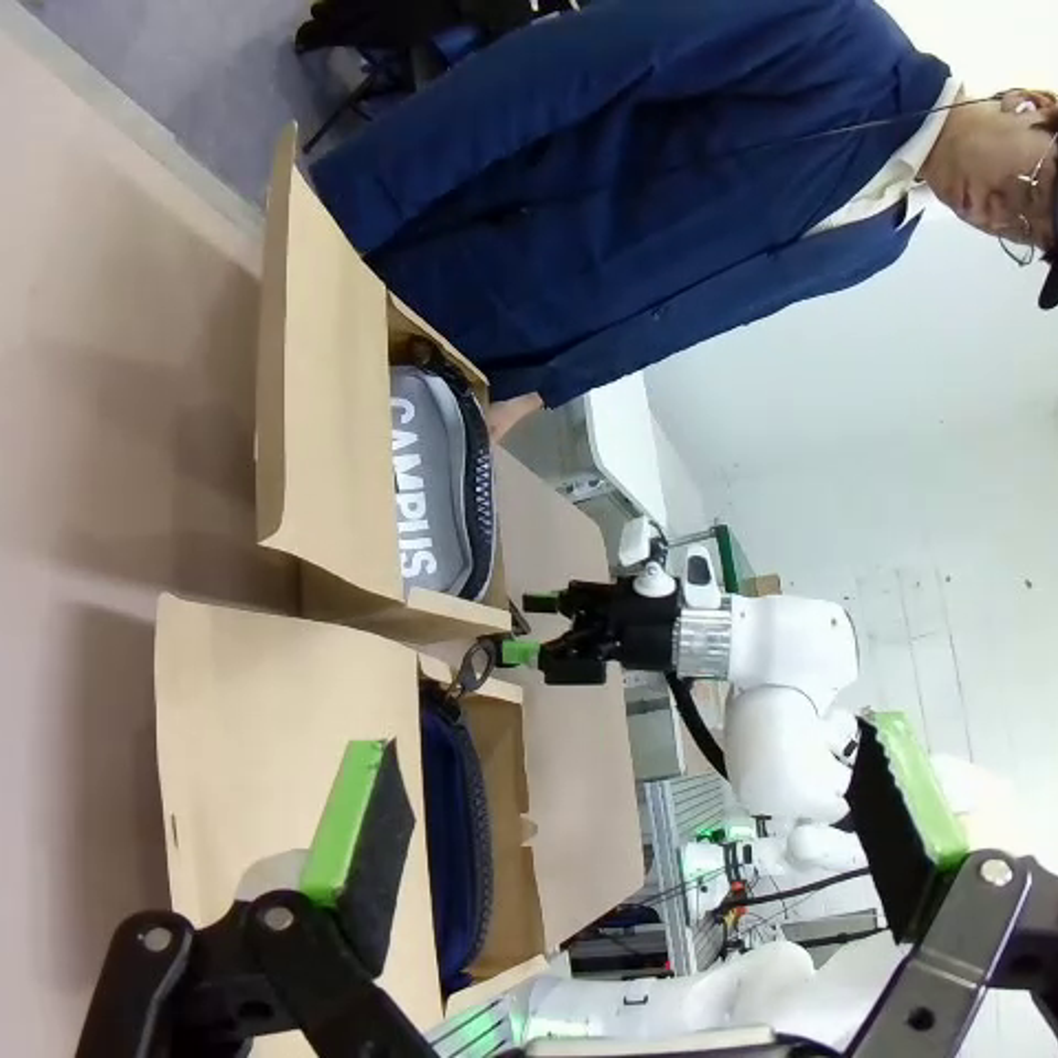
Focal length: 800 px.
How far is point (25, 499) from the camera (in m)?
0.32
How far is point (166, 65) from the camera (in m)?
1.36
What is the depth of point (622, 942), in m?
2.32
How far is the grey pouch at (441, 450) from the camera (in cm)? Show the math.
True size ≈ 17.9 cm
Edges: (438, 364), (448, 591)
Size in the image = sqrt((448 - 438)^2 + (591 - 364)^2) = 227 px
Depth = focal length * true size / size in the image = 800 * 17.9 / 227 = 63.1 cm
